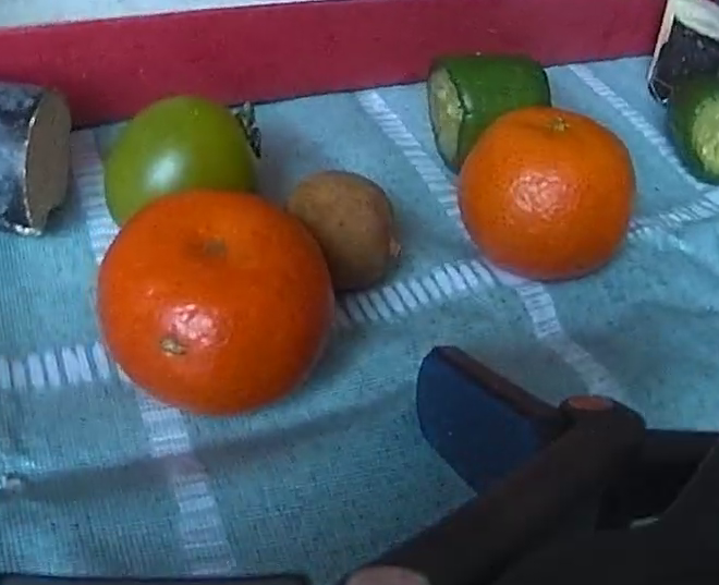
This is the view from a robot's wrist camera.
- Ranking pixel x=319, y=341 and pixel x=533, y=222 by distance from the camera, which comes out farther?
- The more distant is pixel x=533, y=222.
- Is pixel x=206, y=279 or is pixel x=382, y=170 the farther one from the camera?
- Probably pixel x=382, y=170.
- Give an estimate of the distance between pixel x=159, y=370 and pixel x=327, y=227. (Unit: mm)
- Roughly 52mm in a straight line.
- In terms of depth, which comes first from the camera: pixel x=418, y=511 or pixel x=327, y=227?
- Going with pixel x=418, y=511.
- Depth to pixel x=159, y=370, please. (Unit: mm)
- Around 140mm.
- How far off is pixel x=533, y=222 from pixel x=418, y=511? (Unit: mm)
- Looks like 69mm.
